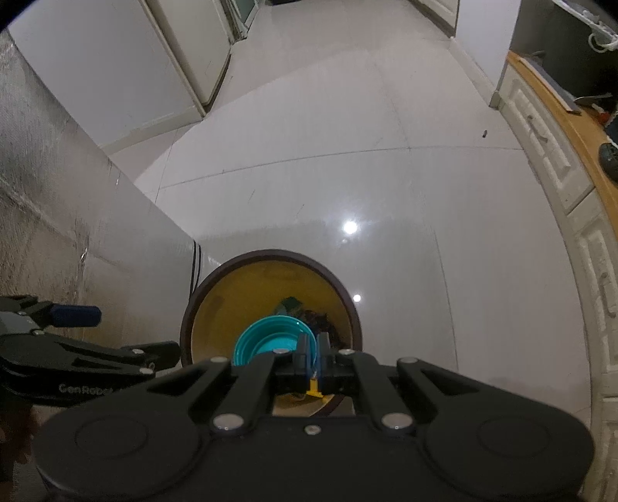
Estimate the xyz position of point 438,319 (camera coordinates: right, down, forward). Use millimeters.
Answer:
(265, 111, 581)

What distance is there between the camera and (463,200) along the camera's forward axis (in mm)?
667

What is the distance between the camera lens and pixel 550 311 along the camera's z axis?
535 millimetres

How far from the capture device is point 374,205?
0.695 m

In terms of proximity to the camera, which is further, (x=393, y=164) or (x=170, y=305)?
(x=393, y=164)

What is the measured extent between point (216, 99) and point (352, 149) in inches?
25.12

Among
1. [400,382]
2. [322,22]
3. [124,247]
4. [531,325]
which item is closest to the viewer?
[400,382]

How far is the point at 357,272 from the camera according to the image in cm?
64.3

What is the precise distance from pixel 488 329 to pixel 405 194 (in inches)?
15.36

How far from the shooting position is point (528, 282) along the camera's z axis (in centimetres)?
57.1

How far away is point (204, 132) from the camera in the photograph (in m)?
0.893

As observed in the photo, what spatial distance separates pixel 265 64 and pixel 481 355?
4.316ft

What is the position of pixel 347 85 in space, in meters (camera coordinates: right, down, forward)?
(0.111, -0.660, 0.883)

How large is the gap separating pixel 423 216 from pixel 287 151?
427 mm

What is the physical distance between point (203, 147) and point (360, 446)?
3.298 ft

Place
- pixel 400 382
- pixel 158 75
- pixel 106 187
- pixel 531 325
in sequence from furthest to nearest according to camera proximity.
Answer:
pixel 158 75 → pixel 531 325 → pixel 106 187 → pixel 400 382

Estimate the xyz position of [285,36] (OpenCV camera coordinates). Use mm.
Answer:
(-157, -1190, 1114)

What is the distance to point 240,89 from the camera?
3.145 feet

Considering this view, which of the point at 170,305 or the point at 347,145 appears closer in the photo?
the point at 170,305

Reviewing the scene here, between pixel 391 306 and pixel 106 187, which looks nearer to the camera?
pixel 106 187

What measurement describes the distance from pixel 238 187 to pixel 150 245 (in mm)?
349

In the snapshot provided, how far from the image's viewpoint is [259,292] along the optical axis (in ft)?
1.600

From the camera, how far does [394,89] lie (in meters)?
0.850
